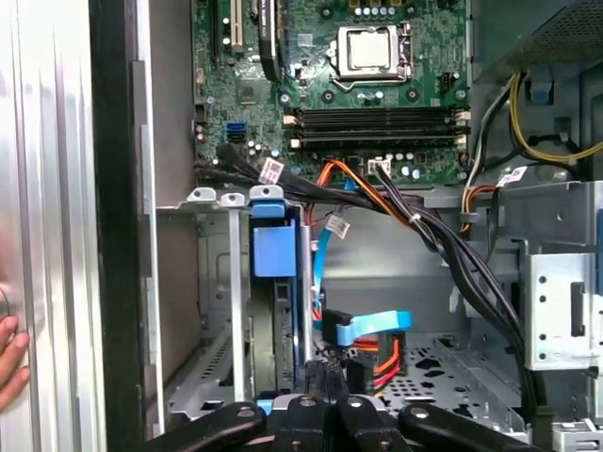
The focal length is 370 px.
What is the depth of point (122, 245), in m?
0.18
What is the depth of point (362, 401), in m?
0.11
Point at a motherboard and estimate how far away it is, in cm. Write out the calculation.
Position in the image: (306, 82)
Edges: (195, 93), (467, 93)
Size in pixels = 467 - 195 = 272 px
Real size: about 24.2 cm
Depth = focal length * real size / size in pixels = 370 * 24.2 / 272 = 32.9 cm
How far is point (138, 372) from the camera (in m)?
0.18
